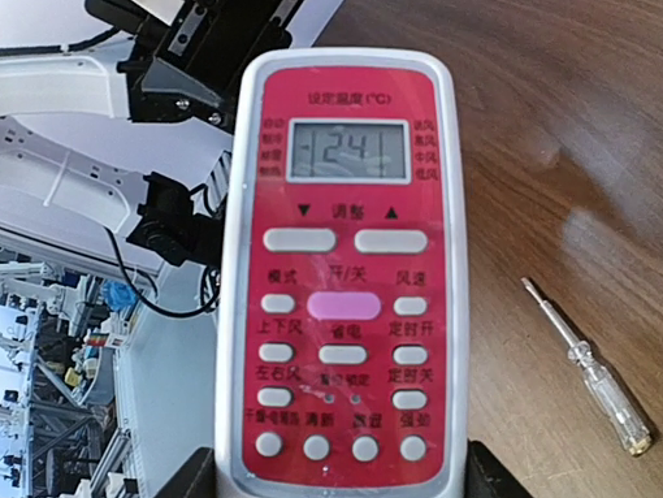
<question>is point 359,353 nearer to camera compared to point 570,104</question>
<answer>yes</answer>
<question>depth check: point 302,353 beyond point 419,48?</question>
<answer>no</answer>
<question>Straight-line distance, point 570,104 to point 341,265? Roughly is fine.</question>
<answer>approx 26 centimeters</answer>
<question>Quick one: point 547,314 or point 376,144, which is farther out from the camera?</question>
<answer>Point 547,314 lies farther out.</answer>
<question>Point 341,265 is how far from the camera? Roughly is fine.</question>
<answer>9 centimeters.</answer>
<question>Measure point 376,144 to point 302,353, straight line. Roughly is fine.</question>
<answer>5 centimeters or so.</answer>
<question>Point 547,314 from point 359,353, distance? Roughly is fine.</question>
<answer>Roughly 20 centimeters in a straight line.</answer>
